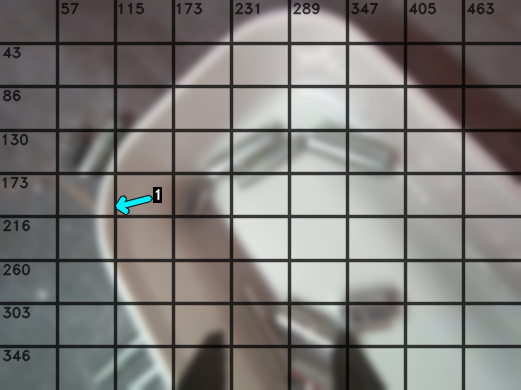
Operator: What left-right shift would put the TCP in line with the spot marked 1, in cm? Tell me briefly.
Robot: Around 8.9cm left.
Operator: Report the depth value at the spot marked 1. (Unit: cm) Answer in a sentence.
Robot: The depth is 18.3cm.
